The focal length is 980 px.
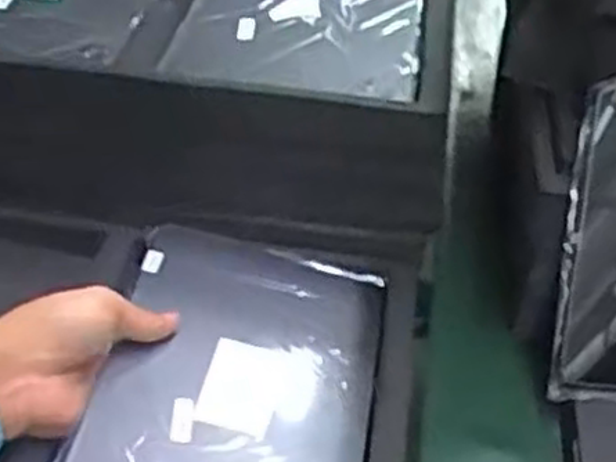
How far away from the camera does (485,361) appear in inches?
23.23

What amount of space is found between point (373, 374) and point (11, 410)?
22.3 cm

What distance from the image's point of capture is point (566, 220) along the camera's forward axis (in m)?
0.545

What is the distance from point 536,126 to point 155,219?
0.252 m

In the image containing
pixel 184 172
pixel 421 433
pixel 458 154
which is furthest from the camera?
pixel 458 154

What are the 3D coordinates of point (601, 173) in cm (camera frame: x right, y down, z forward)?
(15.8, -3.0, 52.8)

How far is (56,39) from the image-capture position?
2.127ft

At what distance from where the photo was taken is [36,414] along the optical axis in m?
0.513

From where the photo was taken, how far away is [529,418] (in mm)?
543

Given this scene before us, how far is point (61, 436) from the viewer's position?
1.727 ft

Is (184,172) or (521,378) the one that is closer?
(521,378)

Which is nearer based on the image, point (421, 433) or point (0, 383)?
point (0, 383)

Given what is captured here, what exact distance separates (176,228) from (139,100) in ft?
0.299

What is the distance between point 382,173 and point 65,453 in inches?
10.48

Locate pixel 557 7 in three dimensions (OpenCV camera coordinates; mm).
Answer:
(151, -134, 602)

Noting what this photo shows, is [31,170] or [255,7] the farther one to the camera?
[255,7]

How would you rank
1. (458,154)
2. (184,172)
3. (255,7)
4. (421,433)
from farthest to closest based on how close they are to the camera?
(458,154) > (255,7) > (184,172) > (421,433)

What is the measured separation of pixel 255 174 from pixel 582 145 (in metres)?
0.213

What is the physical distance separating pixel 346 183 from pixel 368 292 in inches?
2.95

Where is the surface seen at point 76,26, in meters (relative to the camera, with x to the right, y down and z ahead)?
(-0.152, -0.133, 0.661)

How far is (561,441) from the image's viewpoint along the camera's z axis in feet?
1.728

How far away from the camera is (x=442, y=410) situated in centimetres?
57.1

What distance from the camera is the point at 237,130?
62.0 centimetres
